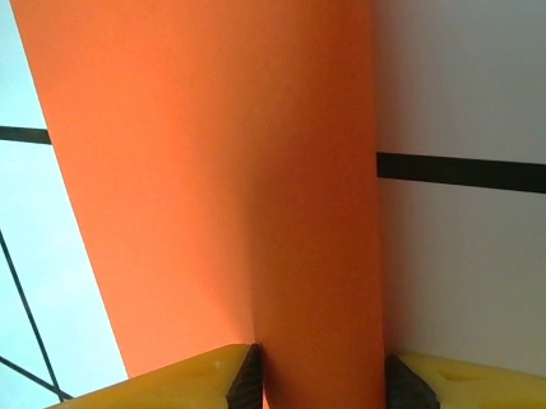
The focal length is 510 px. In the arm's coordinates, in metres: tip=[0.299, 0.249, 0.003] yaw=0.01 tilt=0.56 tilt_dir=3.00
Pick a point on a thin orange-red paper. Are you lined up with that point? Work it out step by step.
Thin orange-red paper: at (191, 3)
Where the gripper would land: (334, 367)
Gap right in the picture: about -0.016 m
Gap up in the picture: about 0.064 m
Picture right, in the arm's axes = (cos(yaw), sin(yaw)) = (cos(0.01), sin(0.01)) = (1.000, 0.010)
Picture up, in the arm's axes = (-sin(yaw), cos(yaw)) = (-0.010, 1.000)
Move = gap right * picture right + gap up * picture up = -0.016 * (1.000, 0.010) + 0.064 * (-0.010, 1.000) = (-0.017, 0.064) m
Target = tip + move = (0.299, 0.249) + (-0.017, 0.064) = (0.282, 0.313) m
Distance to move = sqrt((-0.017)^2 + 0.064^2) = 0.066 m
Lined up (within 0.02 m)? 0.066 >= 0.02, so no
